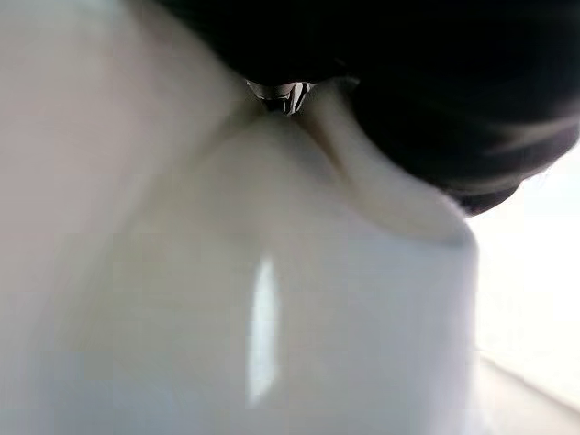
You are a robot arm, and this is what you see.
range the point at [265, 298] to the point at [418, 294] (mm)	39
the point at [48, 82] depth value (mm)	61
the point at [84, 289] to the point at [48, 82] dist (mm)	46
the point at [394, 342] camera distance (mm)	69
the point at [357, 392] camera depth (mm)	65
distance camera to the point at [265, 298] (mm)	72
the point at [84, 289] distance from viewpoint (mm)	69
